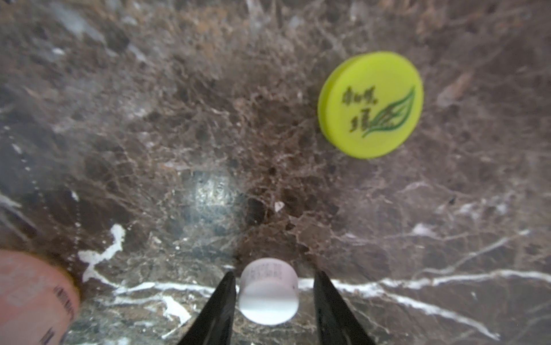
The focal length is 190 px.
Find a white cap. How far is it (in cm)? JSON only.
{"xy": [268, 286], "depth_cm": 8.7}
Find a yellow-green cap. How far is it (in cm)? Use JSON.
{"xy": [370, 102], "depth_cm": 5.9}
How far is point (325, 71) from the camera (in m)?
0.07
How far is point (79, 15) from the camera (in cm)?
6.2
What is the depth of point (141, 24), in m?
0.06
